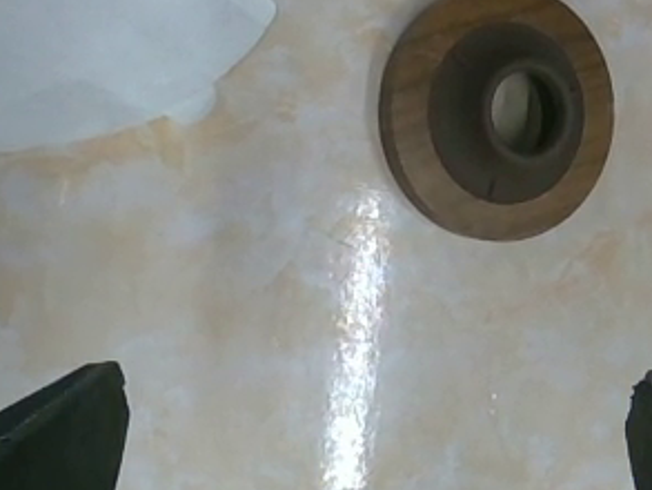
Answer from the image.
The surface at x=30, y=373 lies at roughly 29.8 cm from the camera.
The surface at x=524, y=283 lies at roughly 36.0 cm from the camera.
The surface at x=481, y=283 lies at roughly 35.4 cm from the camera.
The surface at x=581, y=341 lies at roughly 37.2 cm from the camera.
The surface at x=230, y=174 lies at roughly 31.6 cm from the camera.
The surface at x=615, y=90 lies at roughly 36.8 cm from the camera.
